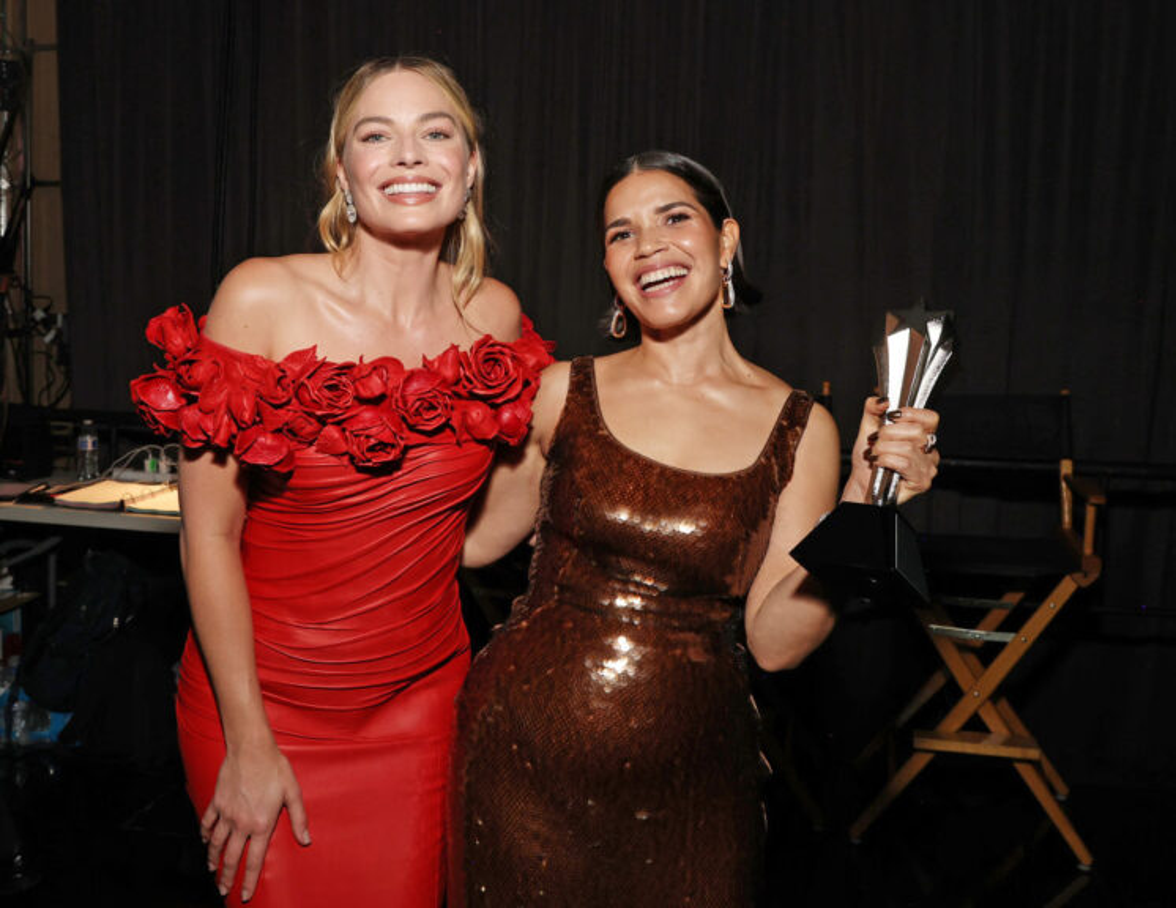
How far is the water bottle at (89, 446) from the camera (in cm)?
415.2
